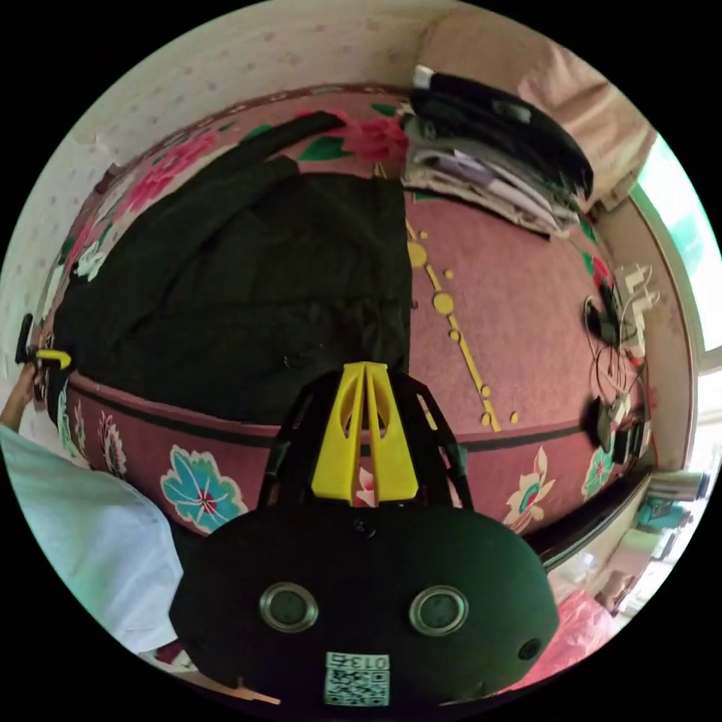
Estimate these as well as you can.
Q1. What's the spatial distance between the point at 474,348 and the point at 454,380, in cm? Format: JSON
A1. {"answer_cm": 7.0}

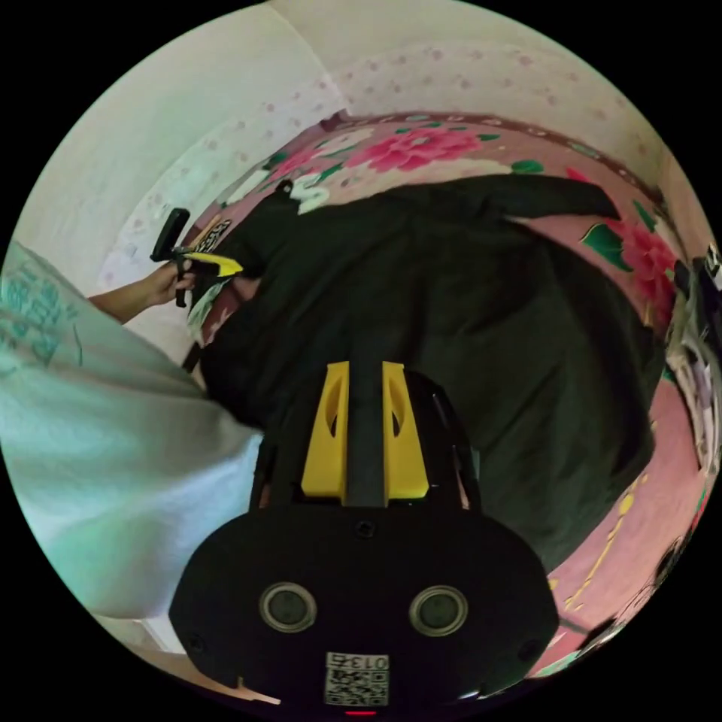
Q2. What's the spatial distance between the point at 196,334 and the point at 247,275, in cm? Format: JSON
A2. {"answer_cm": 25.7}

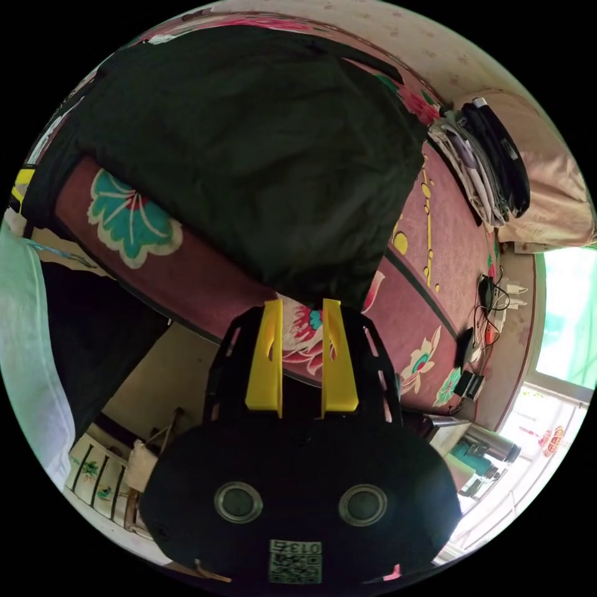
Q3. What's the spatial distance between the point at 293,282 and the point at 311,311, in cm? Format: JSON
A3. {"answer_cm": 5.3}

